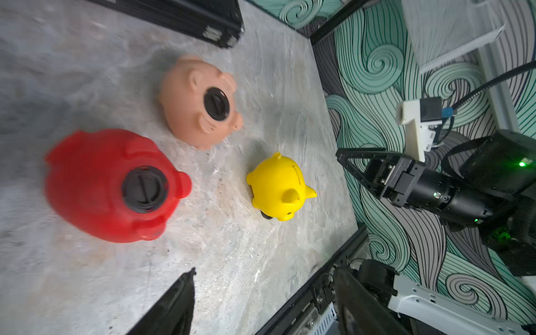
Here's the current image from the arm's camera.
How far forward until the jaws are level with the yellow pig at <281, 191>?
228 millimeters in the pointing direction.
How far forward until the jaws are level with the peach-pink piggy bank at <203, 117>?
193 millimeters in the pointing direction.
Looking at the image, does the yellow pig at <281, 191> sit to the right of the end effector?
yes
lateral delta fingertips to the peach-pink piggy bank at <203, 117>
Close to 81 millimeters left.
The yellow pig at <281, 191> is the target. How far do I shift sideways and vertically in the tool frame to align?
Move the gripper 32 millimeters right and 98 millimeters down.
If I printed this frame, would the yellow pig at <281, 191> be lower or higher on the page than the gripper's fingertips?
In the frame, the yellow pig at <281, 191> appears higher than the gripper's fingertips.
